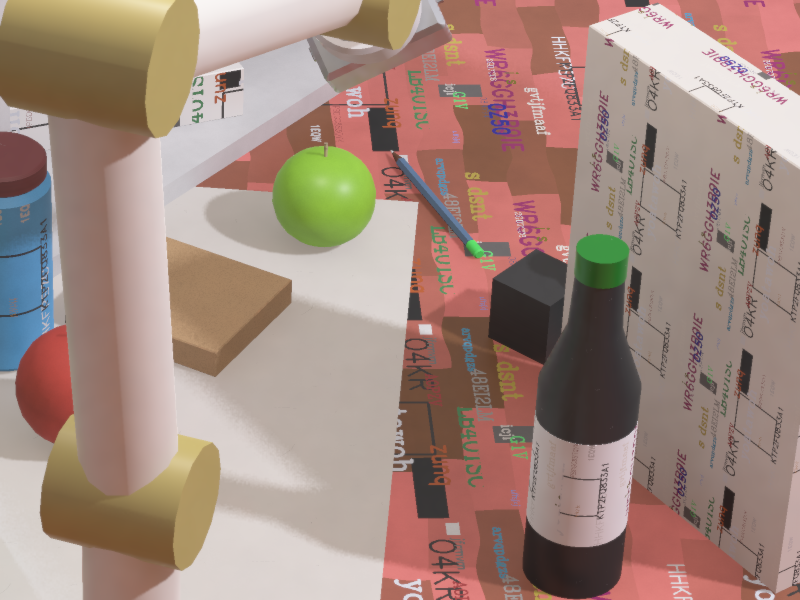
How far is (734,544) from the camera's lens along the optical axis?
198.4 centimetres

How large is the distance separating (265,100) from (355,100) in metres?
0.075

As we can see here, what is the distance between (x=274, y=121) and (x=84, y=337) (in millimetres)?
735

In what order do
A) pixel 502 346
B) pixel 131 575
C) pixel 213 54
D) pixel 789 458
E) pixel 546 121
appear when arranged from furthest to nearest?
1. pixel 546 121
2. pixel 502 346
3. pixel 789 458
4. pixel 131 575
5. pixel 213 54

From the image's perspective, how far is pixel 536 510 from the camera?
193.4 cm

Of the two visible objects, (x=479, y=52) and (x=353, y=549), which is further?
(x=479, y=52)

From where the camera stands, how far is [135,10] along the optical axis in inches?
59.72

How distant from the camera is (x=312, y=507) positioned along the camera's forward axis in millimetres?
2014

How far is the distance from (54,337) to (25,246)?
6.9cm

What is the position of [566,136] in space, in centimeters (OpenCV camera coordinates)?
(12.1, -11.9, 238.5)

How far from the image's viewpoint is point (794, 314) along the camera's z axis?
1.866 m

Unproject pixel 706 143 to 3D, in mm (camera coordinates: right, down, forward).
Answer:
(176, -90, 1883)

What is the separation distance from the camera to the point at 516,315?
2.146 metres

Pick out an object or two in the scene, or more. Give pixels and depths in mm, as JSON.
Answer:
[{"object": "block", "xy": [529, 305], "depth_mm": 2134}]

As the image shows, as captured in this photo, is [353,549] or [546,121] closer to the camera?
[353,549]

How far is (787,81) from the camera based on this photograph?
246.5 centimetres

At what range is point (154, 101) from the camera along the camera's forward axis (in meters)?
1.526

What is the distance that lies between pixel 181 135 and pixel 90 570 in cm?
63.1
